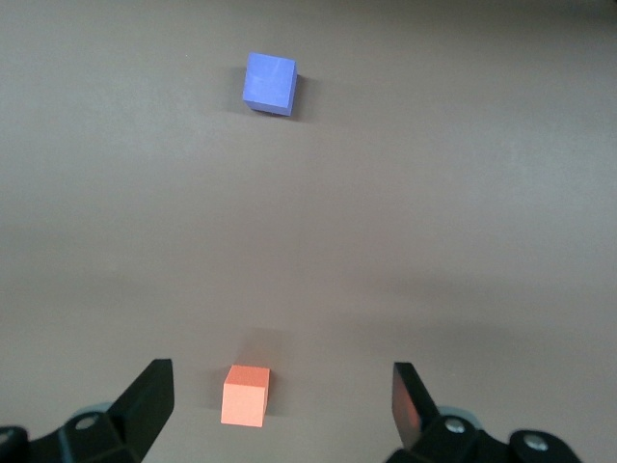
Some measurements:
Is the gap between the fingertips and the orange block at pixel <245, 388> smaller than 0.7 metres?
yes
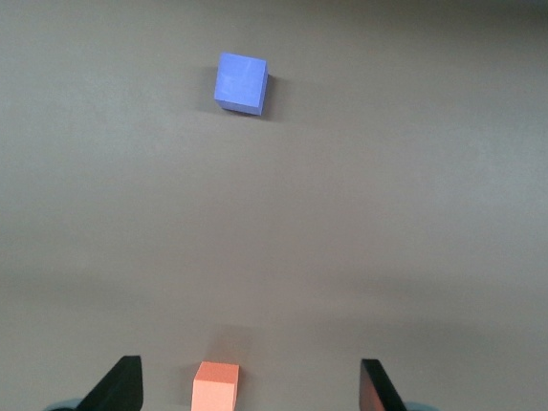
Is the gap between the fingertips and the orange block at pixel <215, 381> smaller than 0.2 metres?
no
